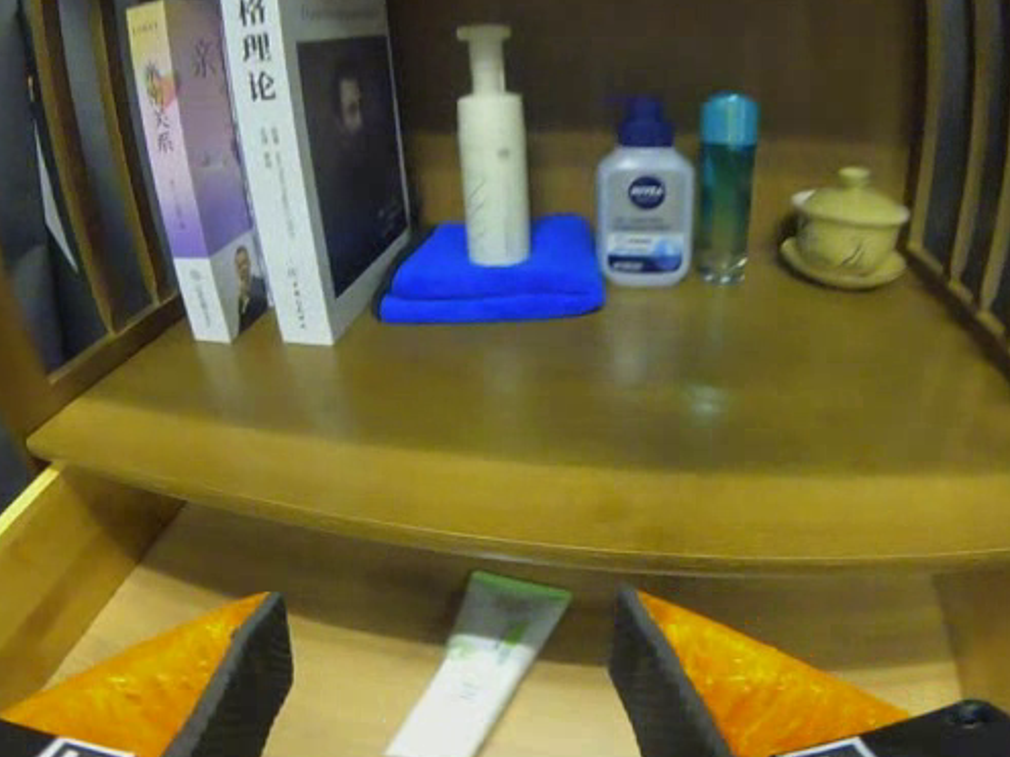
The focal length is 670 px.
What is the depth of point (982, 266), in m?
0.323
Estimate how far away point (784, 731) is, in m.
0.077
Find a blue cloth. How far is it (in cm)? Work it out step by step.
Location: (445, 290)
Opposite edges: (391, 281), (597, 262)
Span in pixels = √((597 - 391)² + (281 - 262)²) = 207 px
Real span ≈ 12.8 cm
Distance from the camera = focal length · real span / span in pixels = 670 · 12.8 / 207 = 41.4 cm
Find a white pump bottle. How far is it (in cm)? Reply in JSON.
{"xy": [492, 107], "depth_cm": 39.9}
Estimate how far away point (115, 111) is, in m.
0.356
